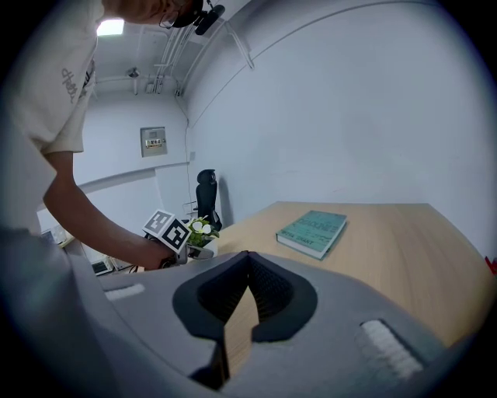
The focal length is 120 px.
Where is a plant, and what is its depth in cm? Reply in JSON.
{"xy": [203, 232], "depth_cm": 33.3}
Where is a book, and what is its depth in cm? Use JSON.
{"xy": [313, 234], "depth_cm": 33.0}
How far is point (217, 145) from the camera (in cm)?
140.0
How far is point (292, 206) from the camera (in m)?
0.735
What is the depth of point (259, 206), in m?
1.149
